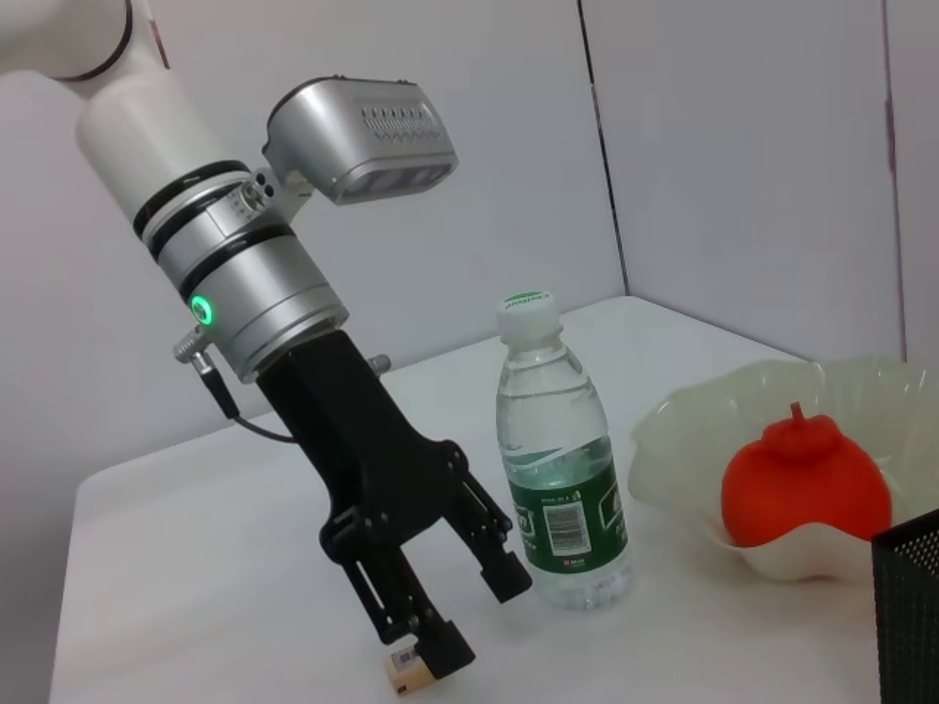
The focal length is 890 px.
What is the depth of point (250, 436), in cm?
84.5
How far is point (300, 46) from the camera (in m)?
0.810
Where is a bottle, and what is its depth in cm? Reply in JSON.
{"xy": [555, 448], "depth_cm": 46.2}
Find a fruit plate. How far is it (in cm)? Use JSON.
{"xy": [882, 399], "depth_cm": 57.5}
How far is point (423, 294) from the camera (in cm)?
91.8
